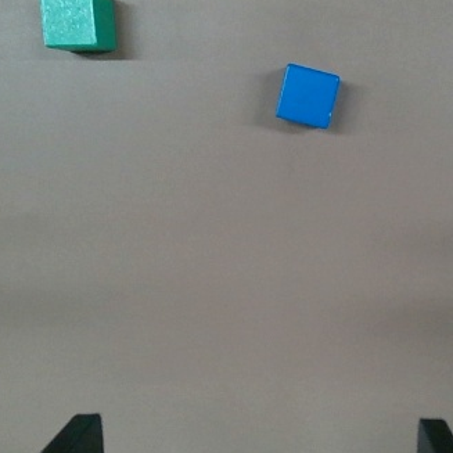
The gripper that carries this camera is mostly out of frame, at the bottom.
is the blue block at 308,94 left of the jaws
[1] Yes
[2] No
[2] No
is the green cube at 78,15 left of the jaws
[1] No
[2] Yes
[2] Yes
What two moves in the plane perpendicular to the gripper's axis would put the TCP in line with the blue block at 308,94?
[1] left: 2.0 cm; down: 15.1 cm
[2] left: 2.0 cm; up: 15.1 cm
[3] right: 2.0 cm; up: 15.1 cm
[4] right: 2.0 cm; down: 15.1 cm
[3] right: 2.0 cm; up: 15.1 cm
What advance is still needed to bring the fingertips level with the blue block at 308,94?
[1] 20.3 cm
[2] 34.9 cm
[2] 34.9 cm
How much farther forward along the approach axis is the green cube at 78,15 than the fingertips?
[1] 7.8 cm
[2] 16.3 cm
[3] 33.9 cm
[3] 33.9 cm
